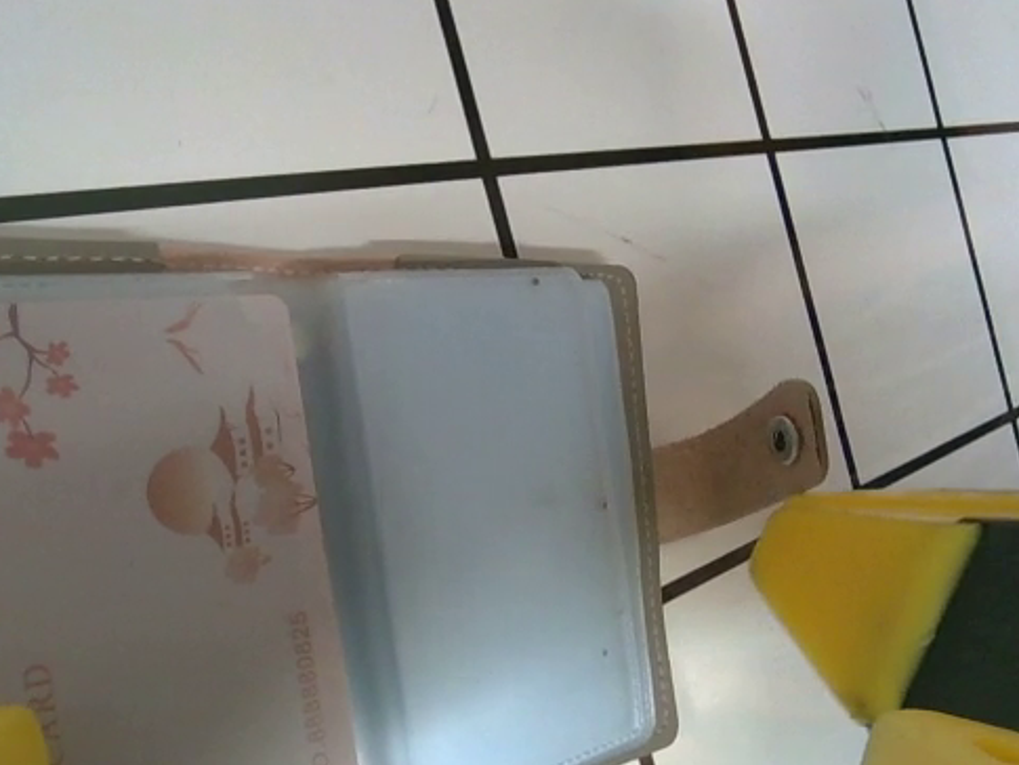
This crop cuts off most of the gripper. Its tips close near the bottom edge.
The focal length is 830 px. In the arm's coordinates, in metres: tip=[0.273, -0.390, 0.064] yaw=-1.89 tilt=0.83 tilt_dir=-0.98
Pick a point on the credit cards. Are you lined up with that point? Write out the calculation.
Credit cards: at (122, 568)
Where the gripper would land if it went straight down: (302, 703)
Gap right in the image ≈ -0.028 m
Gap up in the image ≈ 0.020 m
Image right, in the arm's axes = (cos(yaw), sin(yaw)) = (cos(-1.89), sin(-1.89)) = (-0.314, -0.949)
Image up, in the arm's axes = (-sin(yaw), cos(yaw)) = (0.949, -0.314)
Move = gap right · image right + gap up · image up = -0.028 · (-0.314, -0.949) + 0.020 · (0.949, -0.314) = (0.028, 0.020) m
New position = tip + move = (0.273, -0.390) + (0.028, 0.020) = (0.301, -0.370) m
Distance to move = √(0.028² + 0.020²) = 0.034 m
Lined up (within 0.02 m)? 0.034 ≥ 0.02, so no
